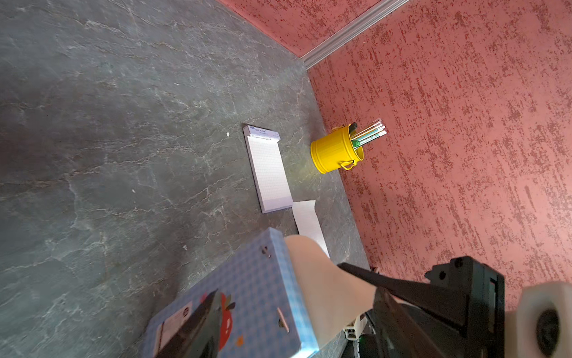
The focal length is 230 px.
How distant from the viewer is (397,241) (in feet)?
2.410

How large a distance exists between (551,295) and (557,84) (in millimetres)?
722

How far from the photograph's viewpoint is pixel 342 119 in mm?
797

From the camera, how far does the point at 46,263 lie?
0.613ft

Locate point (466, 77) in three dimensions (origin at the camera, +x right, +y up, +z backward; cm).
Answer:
(50.0, 26.3, -59.8)

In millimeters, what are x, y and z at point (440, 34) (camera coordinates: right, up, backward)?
(444, 387, -620)

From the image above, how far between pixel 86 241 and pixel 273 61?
1.751 ft

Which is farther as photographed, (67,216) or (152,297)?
(152,297)

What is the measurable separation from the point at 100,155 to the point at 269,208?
9.57 inches

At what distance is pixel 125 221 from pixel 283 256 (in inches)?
6.88

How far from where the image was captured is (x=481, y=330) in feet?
0.455

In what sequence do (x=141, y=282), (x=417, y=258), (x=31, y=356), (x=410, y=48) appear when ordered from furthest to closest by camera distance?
1. (x=417, y=258)
2. (x=410, y=48)
3. (x=141, y=282)
4. (x=31, y=356)

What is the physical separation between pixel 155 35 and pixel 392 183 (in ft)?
2.276

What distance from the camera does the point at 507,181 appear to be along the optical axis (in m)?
0.571

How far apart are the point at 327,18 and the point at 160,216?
69.0 cm

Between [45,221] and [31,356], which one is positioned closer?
[31,356]

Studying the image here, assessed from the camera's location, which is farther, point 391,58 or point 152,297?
point 391,58

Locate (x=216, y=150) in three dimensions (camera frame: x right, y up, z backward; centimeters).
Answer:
(-10.5, 4.1, -35.6)

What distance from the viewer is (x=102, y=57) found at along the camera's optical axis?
0.262 m

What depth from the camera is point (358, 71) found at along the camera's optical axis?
0.752 metres

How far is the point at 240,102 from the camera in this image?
437 millimetres

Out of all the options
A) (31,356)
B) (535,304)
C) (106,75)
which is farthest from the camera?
(106,75)

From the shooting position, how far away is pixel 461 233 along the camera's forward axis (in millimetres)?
637
